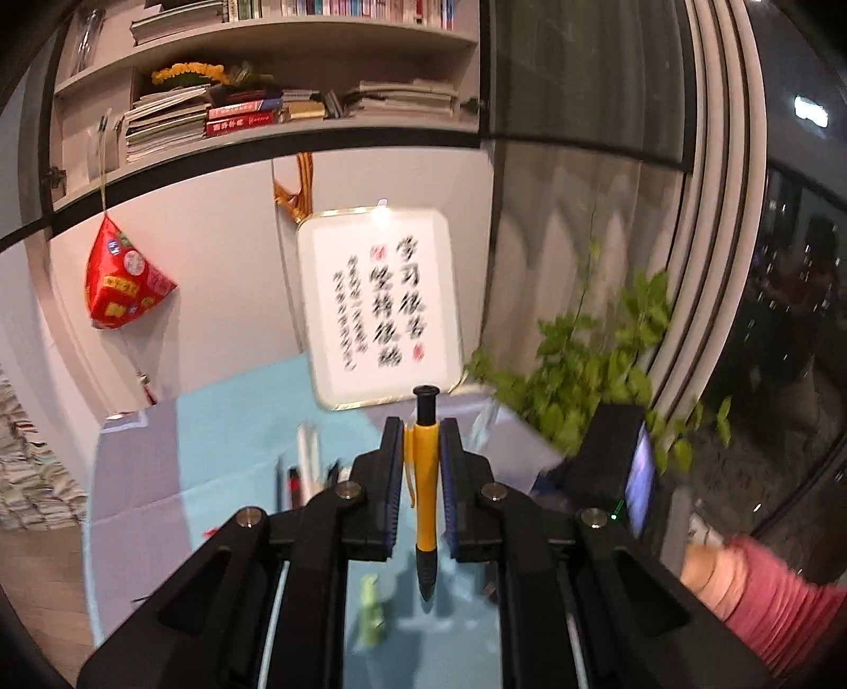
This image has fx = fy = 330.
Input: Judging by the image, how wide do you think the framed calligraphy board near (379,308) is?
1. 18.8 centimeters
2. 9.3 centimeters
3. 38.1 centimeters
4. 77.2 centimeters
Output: 1
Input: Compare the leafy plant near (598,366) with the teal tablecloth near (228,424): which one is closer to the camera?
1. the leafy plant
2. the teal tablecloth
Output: 2
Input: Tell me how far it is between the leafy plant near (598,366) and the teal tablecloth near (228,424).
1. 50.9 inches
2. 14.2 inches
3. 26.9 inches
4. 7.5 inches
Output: 3
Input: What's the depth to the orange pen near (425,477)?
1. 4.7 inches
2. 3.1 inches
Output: 1
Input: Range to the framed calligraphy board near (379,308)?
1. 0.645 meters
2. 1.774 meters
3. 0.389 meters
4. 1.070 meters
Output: 3
